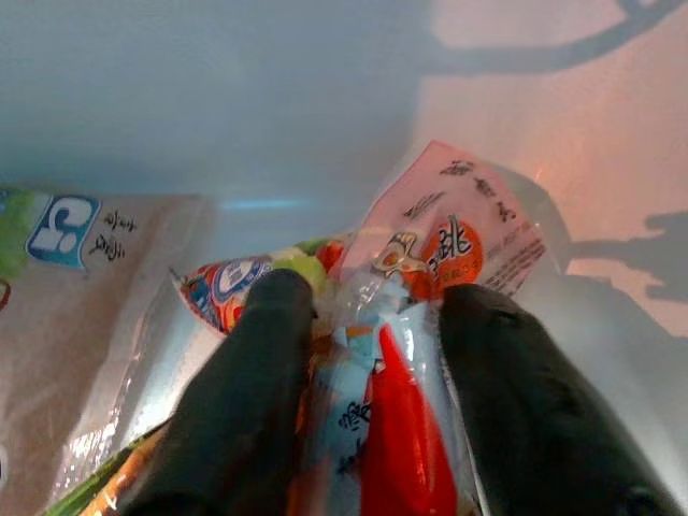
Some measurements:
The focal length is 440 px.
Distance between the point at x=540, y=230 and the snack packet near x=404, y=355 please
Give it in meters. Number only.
0.077
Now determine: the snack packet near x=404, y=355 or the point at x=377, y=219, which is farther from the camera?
point at x=377, y=219
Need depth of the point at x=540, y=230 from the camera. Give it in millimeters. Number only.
134
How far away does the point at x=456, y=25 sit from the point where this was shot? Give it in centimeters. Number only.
11.3
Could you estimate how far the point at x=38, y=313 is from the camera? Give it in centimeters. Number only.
11.8
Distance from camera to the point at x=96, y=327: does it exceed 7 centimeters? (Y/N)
Y
